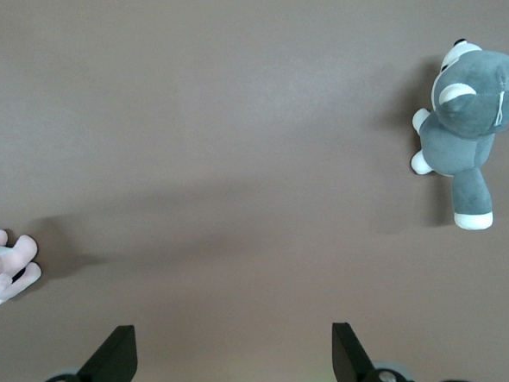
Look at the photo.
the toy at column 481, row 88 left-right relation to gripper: Right
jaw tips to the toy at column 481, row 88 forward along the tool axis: 0.275 m
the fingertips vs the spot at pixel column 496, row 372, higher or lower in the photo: Higher
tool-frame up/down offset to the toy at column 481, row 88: 0.181 m up
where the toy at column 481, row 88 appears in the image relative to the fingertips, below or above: Above
